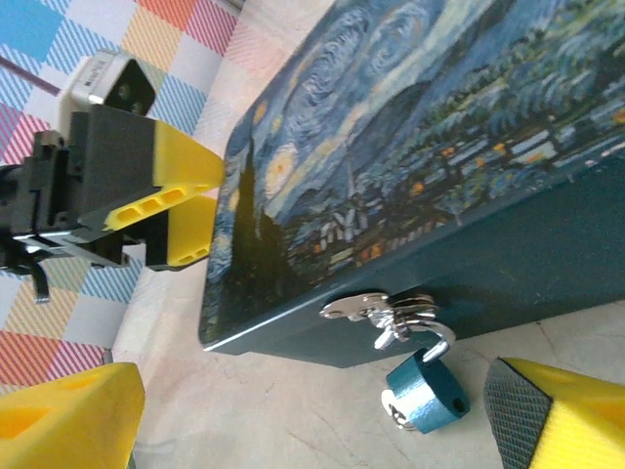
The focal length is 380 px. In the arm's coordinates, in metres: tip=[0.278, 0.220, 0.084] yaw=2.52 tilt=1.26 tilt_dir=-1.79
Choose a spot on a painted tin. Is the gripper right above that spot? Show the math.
Painted tin: at (439, 128)
Spot straight below the gripper: (464, 410)
Offset right in the image ~ 0.047 m, ignoring height (the point only appears left of the landing spot because of the viewpoint)
Offset up in the image ~ 0.047 m
Image right, in the arm's axes = (cos(yaw), sin(yaw)) = (cos(2.52), sin(2.52)) = (-0.813, 0.582)
Image up, in the arm's axes = (-sin(yaw), cos(yaw)) = (-0.582, -0.813)
Move = offset right * image right + offset up * image up = 0.047 * (-0.813, 0.582) + 0.047 * (-0.582, -0.813) = (-0.066, -0.011) m
Goal = tip + move = (0.278, 0.220) + (-0.066, -0.011) = (0.212, 0.209) m
Distance to move = sqrt((-0.066)**2 + (-0.011)**2) = 0.067 m
Lined up (within 0.02 m)? 0.067 >= 0.02, so no
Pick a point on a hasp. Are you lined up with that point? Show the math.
Hasp: at (376, 308)
Spot straight below the gripper: (464, 410)
Offset right in the image ~ 0.008 m, ignoring height (the point only appears left of the landing spot because of the viewpoint)
Offset up in the image ~ 0.021 m
Image right, in the arm's axes = (cos(yaw), sin(yaw)) = (cos(2.52), sin(2.52)) = (-0.813, 0.582)
Image up, in the arm's axes = (-sin(yaw), cos(yaw)) = (-0.582, -0.813)
Move = offset right * image right + offset up * image up = 0.008 * (-0.813, 0.582) + 0.021 * (-0.582, -0.813) = (-0.019, -0.012) m
Goal = tip + move = (0.278, 0.220) + (-0.019, -0.012) = (0.259, 0.208) m
Distance to move = sqrt((-0.019)**2 + (-0.012)**2) = 0.022 m
Lined up (within 0.02 m)? 0.022 >= 0.02, so no
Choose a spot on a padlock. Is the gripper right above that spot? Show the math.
Padlock: at (427, 399)
Spot straight below the gripper: (464, 410)
Offset right in the image ~ -0.009 m
Offset up in the image ~ 0.004 m
Image right, in the arm's axes = (cos(yaw), sin(yaw)) = (cos(2.52), sin(2.52)) = (-0.813, 0.582)
Image up, in the arm's axes = (-sin(yaw), cos(yaw)) = (-0.582, -0.813)
Move = offset right * image right + offset up * image up = -0.009 * (-0.813, 0.582) + 0.004 * (-0.582, -0.813) = (0.005, -0.008) m
Goal = tip + move = (0.278, 0.220) + (0.005, -0.008) = (0.283, 0.212) m
Distance to move = sqrt(0.005**2 + (-0.008)**2) = 0.009 m
Lined up (within 0.02 m)? 0.009 < 0.02, so yes
